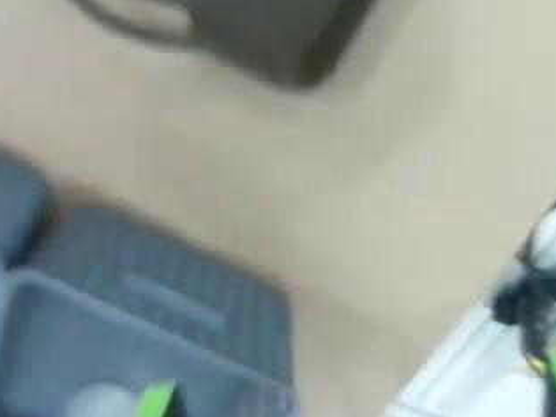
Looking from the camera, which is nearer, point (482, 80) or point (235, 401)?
point (482, 80)

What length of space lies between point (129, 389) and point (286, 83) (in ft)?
1.12

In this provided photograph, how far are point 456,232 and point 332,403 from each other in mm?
214

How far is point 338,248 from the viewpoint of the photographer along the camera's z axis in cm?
52.1

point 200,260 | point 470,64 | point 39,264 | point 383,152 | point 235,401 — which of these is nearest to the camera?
point 39,264

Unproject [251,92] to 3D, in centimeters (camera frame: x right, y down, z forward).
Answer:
(-2.0, -8.5, 46.5)

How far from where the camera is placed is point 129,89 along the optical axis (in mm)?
468

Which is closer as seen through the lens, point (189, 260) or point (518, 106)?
point (518, 106)

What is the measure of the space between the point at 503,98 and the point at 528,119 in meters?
0.03

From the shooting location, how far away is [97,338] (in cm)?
56.8

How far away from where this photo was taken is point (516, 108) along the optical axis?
0.46 metres

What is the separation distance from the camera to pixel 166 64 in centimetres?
45.8

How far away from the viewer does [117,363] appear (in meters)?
0.58

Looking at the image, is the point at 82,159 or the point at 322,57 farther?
the point at 82,159

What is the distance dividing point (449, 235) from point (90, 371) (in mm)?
356

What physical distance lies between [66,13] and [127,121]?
95 mm

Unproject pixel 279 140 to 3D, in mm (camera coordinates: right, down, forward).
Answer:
(1, -51, 481)

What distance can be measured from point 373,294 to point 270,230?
10.5cm

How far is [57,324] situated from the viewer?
564mm

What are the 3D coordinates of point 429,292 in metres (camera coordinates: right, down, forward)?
(0.129, 0.072, 0.535)

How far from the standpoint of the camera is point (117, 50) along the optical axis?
1.490ft

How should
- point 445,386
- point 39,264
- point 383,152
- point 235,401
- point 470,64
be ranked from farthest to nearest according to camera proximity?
point 445,386, point 235,401, point 383,152, point 470,64, point 39,264

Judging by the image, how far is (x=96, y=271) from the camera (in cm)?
43.0
